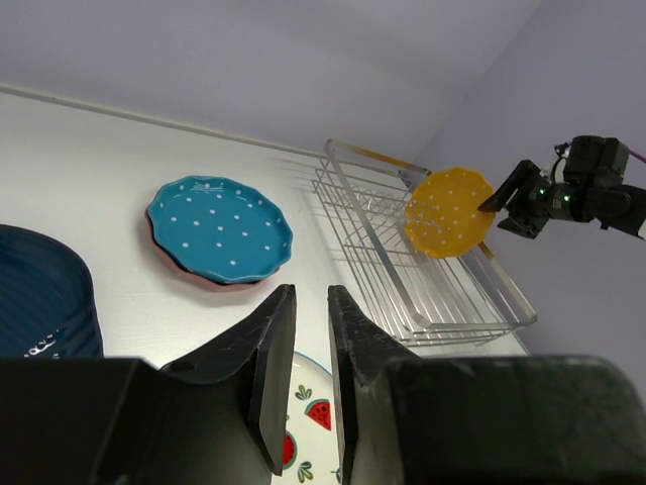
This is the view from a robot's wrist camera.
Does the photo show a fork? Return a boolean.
False

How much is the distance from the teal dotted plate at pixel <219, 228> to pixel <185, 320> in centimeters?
14.7 cm

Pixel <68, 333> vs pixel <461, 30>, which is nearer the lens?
Pixel <68, 333>

